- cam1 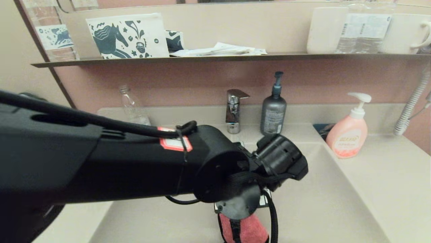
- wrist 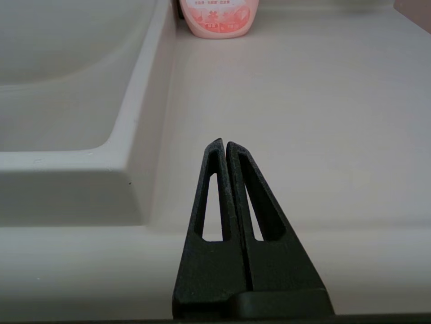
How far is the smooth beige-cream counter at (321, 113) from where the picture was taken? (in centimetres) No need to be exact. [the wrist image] 29 cm
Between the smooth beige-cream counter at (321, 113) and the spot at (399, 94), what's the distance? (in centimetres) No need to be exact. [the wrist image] 9 cm
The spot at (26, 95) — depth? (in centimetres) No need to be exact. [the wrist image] 40 cm
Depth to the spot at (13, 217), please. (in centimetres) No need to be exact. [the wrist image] 18 cm
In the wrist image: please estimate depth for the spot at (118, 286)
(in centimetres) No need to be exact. 17 cm
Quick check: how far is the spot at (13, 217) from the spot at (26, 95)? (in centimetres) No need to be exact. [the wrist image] 29 cm
